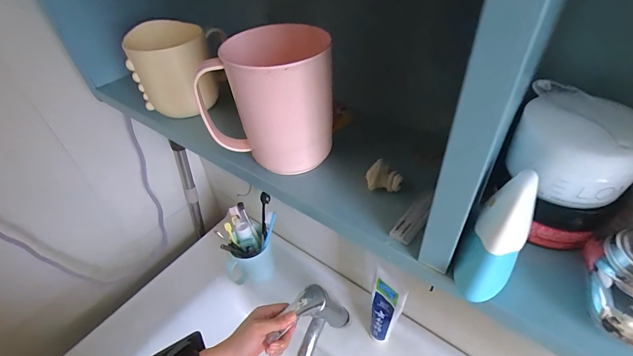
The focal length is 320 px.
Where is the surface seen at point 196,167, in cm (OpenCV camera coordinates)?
(-29.5, -2.6, 79.3)

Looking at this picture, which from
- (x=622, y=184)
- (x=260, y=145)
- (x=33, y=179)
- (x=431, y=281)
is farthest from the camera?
(x=33, y=179)

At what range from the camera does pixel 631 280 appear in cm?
16.8

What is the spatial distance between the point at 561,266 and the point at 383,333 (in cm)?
37.4

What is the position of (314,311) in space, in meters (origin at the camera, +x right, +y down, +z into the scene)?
(-0.003, 0.197, 0.475)

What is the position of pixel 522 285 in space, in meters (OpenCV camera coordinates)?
(0.131, 0.068, 0.205)

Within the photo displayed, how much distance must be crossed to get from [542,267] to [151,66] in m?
0.361

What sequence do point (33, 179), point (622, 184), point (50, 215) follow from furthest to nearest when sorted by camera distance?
point (50, 215), point (33, 179), point (622, 184)

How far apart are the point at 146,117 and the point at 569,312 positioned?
0.413 meters

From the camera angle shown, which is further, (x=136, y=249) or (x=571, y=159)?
(x=136, y=249)

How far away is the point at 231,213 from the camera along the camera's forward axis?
609mm

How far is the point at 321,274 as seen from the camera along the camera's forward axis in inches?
25.83

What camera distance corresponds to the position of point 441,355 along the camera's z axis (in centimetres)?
54.2

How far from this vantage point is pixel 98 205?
2.200ft

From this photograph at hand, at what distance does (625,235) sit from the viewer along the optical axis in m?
0.172

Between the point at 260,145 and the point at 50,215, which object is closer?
the point at 260,145

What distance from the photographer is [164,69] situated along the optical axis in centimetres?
31.7

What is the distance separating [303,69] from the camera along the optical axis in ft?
0.680

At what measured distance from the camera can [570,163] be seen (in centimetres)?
17.2

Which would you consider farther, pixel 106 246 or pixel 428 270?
pixel 106 246

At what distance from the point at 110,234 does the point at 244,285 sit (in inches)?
12.61

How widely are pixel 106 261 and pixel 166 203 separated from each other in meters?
0.174

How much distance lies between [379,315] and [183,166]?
1.600 feet
